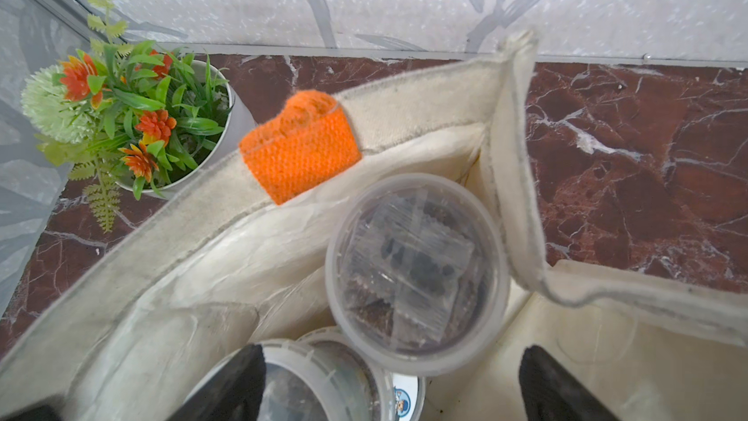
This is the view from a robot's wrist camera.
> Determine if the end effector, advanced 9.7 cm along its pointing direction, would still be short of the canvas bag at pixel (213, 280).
no
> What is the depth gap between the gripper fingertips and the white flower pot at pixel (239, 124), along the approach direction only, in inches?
About 8.5 in.
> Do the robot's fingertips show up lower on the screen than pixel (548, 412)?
No.
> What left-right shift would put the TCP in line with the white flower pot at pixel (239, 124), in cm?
About 14.4 cm to the left.
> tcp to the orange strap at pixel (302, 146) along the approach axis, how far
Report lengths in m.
0.037 m along the approach axis.
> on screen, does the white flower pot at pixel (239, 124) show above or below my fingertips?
The white flower pot at pixel (239, 124) appears above the fingertips in the photo.
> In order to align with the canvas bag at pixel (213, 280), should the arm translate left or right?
Left, as far as I can tell.
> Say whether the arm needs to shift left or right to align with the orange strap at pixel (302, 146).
Left, judging by the image.
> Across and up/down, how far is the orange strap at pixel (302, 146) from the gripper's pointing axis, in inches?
Move the gripper 1.2 in to the left and 2.1 in up.
